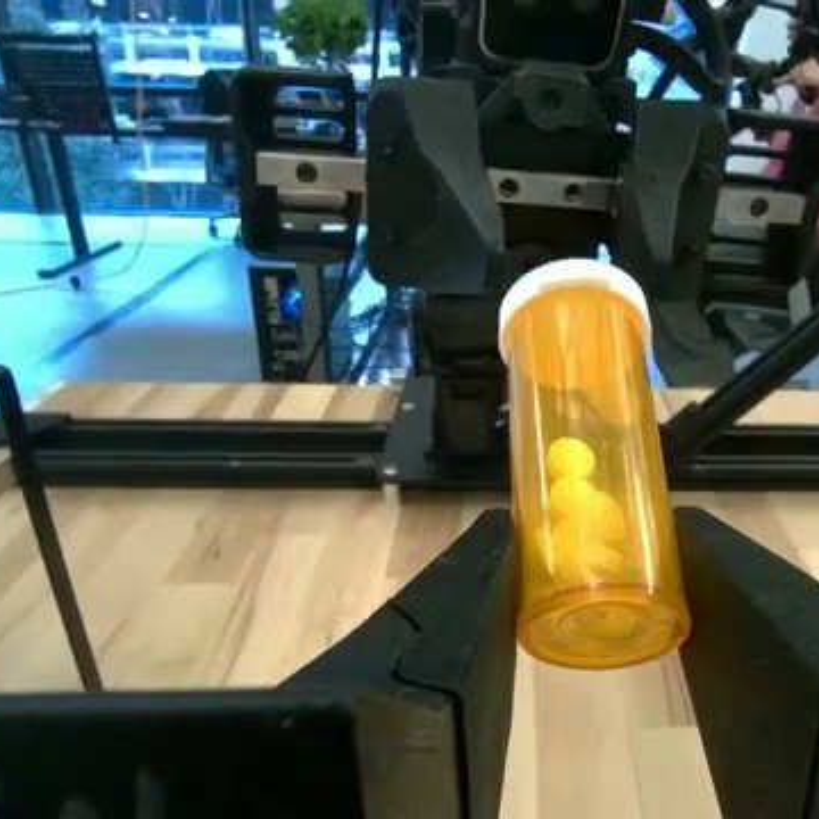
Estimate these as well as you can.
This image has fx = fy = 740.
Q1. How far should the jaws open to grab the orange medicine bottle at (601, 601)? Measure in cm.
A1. Just about 2 centimetres.

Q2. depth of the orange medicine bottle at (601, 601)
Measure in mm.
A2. It's 89 millimetres away.

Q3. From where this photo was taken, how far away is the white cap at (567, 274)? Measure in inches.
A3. I'd estimate 5 inches.

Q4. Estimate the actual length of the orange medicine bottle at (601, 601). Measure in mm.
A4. Looks like 63 millimetres.

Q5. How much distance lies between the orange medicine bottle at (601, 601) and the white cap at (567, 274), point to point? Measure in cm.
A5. Approximately 6 centimetres.

